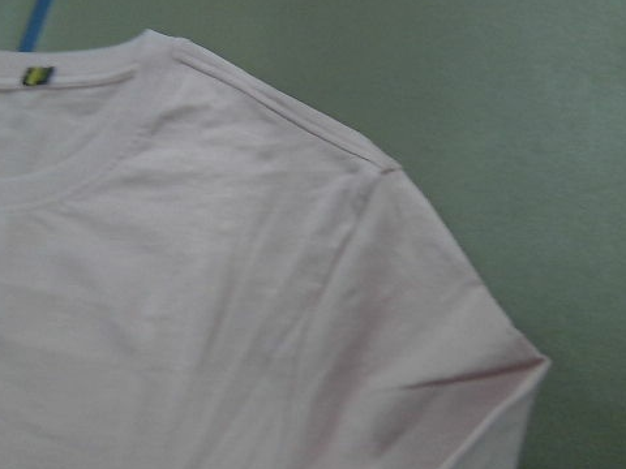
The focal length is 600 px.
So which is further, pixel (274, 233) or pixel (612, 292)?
In this photo, of pixel (274, 233) and pixel (612, 292), the more distant one is pixel (274, 233).

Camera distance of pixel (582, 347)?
The depth of pixel (582, 347) is 227 millimetres.

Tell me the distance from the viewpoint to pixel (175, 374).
The image puts pixel (175, 374) at a depth of 256 millimetres.

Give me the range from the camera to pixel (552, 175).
As far as I can tell, pixel (552, 175) is 252 millimetres from the camera.

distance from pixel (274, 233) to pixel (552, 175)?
Straight-line distance, pixel (274, 233) to pixel (552, 175): 123 millimetres.

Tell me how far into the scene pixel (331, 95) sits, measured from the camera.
Pixel (331, 95) sits 288 millimetres from the camera.

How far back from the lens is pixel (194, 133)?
From the lens, pixel (194, 133) is about 296 millimetres away.

